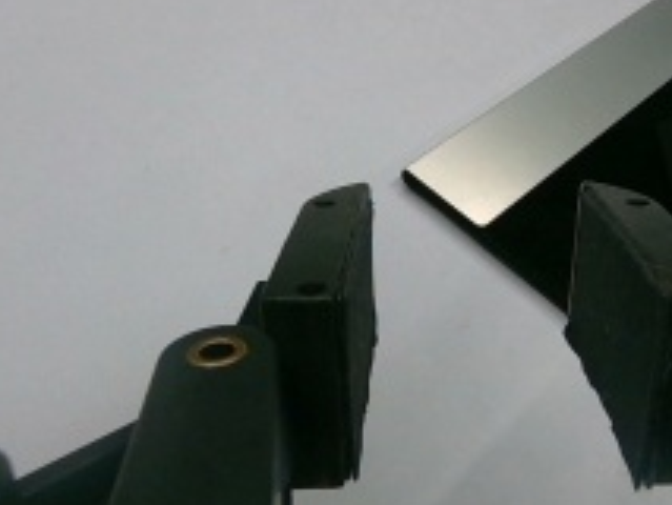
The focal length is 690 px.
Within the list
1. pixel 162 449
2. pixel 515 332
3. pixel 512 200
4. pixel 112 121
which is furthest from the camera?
pixel 112 121

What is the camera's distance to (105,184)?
0.194 meters

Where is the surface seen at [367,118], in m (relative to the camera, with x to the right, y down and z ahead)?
(0.010, -0.040, 0.206)

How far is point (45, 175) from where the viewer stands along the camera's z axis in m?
0.197

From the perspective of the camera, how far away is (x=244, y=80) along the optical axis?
8.58 inches

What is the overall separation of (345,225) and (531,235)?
8.9cm

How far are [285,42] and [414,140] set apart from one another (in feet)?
0.196

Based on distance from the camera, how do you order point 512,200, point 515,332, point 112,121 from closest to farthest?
1. point 515,332
2. point 512,200
3. point 112,121

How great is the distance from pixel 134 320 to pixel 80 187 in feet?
0.154

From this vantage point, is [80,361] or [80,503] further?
[80,361]

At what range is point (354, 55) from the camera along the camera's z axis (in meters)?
0.224

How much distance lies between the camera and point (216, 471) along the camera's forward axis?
6.2 cm

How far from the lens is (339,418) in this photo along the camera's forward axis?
0.275ft

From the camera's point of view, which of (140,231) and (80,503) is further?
(140,231)

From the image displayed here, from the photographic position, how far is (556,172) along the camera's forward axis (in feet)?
0.611

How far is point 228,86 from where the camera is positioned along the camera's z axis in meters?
0.217

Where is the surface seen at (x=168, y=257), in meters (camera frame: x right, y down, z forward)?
(-0.041, 0.001, 0.179)

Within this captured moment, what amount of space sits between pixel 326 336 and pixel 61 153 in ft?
0.478

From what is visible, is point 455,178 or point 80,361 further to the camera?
point 455,178

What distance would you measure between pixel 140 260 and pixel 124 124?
0.050 m

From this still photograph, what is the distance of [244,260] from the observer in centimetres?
17.7

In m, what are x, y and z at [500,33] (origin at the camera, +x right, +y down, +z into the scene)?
(0.056, -0.075, 0.230)

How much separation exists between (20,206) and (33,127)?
3.0 cm
